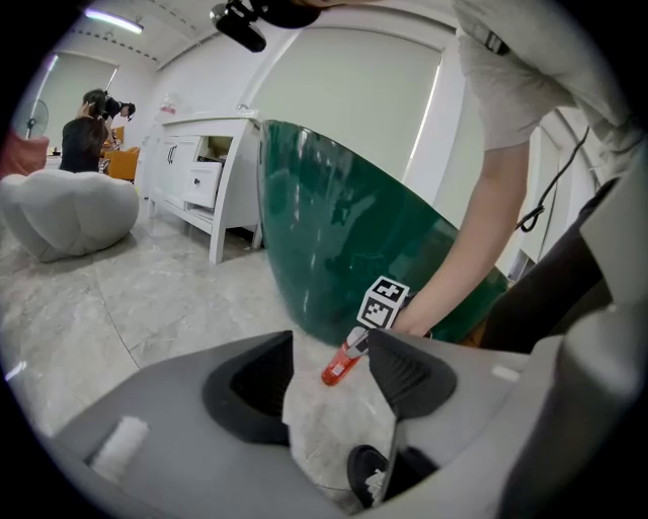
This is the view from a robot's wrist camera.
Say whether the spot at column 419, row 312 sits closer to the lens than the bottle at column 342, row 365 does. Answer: Yes
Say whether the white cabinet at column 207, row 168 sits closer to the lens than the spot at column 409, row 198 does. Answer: No
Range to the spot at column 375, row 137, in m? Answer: Around 0.926 metres
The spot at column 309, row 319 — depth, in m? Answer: Around 0.491 metres
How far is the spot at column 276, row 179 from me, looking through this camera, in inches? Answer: Around 13.1 inches
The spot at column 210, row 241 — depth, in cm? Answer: Around 87.9 centimetres
